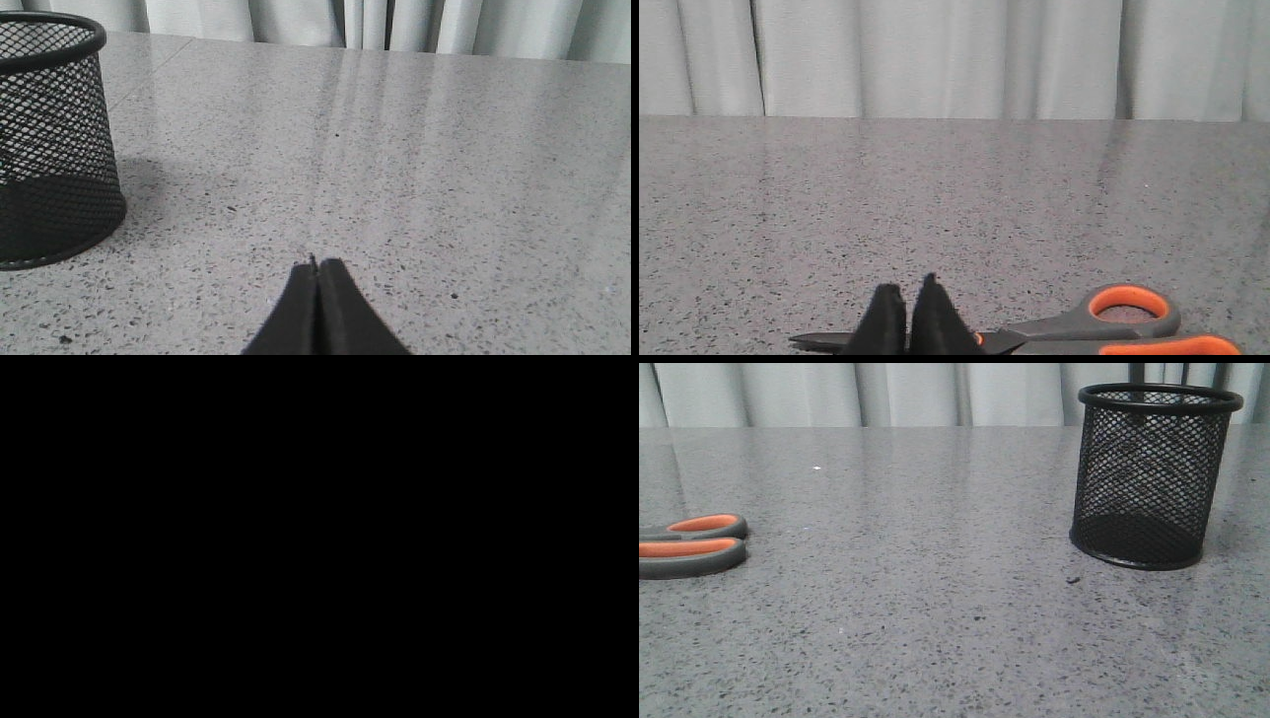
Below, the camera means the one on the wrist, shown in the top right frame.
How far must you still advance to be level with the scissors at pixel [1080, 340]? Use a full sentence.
To be level with the scissors at pixel [1080, 340], the gripper must still advance 0.11 metres.
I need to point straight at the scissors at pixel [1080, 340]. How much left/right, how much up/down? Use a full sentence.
The end effector points straight at the scissors at pixel [1080, 340] after shifting 0.08 metres right and 0.09 metres down.
